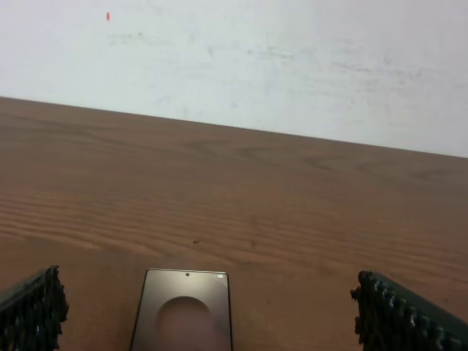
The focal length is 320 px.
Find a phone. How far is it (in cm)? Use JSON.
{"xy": [182, 323], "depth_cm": 25.9}
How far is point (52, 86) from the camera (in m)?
0.59
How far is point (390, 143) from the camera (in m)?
0.64
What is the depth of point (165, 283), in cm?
28.1
